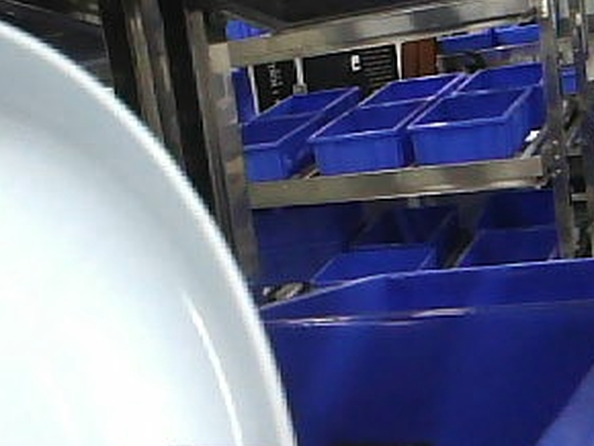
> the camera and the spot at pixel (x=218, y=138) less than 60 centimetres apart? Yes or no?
No.
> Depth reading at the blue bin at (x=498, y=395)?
65.2 centimetres.
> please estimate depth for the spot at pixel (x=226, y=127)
104.0 centimetres.
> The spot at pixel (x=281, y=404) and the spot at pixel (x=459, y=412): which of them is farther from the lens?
The spot at pixel (x=459, y=412).
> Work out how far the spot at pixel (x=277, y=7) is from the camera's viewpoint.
106.8 centimetres.
